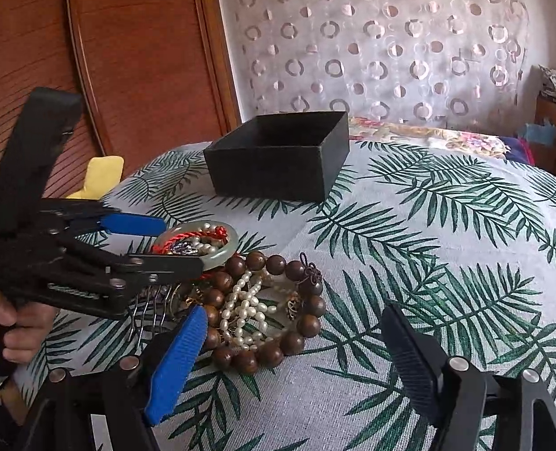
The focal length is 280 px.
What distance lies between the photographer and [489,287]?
0.465 ft

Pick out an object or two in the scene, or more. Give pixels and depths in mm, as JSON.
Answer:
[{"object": "fern-print cloth", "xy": [452, 248], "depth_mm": 178}, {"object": "reddish wooden panel", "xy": [126, 48], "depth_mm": 782}]

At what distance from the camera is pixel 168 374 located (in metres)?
0.069

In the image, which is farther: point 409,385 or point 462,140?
point 462,140

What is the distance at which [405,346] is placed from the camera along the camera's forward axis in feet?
0.261

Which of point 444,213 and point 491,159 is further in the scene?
point 491,159

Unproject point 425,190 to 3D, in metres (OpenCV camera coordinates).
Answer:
(0.147, -0.037, 0.246)

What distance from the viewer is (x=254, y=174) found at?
266 mm

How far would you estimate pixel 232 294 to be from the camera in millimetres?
162

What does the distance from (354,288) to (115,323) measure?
0.594 ft

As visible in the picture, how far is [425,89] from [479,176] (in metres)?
1.847

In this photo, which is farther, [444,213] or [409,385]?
[444,213]

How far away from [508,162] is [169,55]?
1265 millimetres

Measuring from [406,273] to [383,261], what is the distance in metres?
0.019

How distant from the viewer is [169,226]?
27.8 cm

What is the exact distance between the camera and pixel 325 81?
1914 millimetres

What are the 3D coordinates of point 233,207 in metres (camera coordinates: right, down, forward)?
(-0.046, -0.019, 0.281)

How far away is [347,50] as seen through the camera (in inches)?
66.34
